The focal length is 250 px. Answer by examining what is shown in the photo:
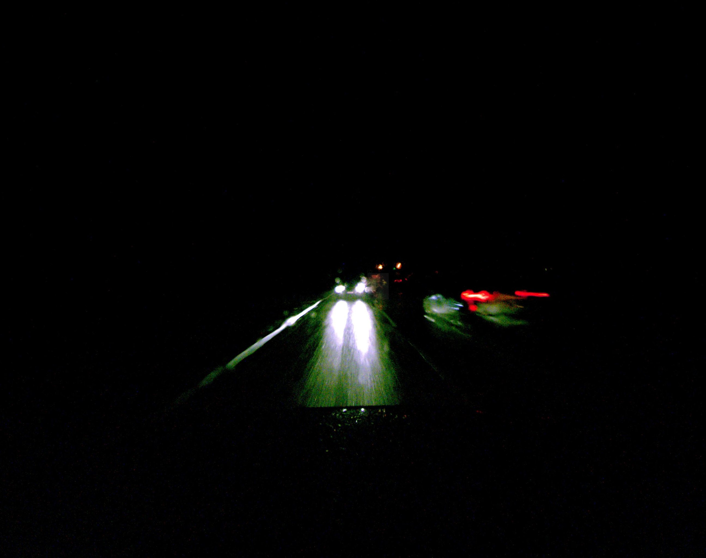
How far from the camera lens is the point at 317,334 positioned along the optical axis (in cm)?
766

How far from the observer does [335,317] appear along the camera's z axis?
10.9 metres

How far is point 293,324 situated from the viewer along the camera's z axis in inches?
370

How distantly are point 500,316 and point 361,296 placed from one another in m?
17.3

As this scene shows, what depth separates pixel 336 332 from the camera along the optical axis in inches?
309

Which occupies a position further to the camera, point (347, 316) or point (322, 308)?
point (322, 308)

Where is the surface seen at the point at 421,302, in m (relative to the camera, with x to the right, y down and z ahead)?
(4.47, 1.39, 16.43)

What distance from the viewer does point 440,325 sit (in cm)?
778

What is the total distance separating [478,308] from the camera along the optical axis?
526cm

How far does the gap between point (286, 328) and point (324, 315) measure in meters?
3.43

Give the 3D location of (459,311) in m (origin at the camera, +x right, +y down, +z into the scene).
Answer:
(2.65, 0.75, 6.27)

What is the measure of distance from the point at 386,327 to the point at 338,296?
49.7 ft

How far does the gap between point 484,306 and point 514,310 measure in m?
0.60

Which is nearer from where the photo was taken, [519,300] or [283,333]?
[519,300]

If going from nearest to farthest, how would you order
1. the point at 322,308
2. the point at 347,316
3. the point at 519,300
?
the point at 519,300 → the point at 347,316 → the point at 322,308

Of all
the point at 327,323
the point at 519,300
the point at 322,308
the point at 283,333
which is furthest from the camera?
the point at 322,308

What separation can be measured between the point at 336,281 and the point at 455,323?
40.8 meters

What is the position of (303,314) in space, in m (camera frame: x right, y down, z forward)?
(-2.37, 1.51, 11.53)

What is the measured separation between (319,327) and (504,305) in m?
5.86

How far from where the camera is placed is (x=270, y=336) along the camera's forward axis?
6991mm

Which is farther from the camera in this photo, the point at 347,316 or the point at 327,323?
the point at 347,316

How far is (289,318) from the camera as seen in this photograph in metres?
9.79

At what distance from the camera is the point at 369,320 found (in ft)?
32.1
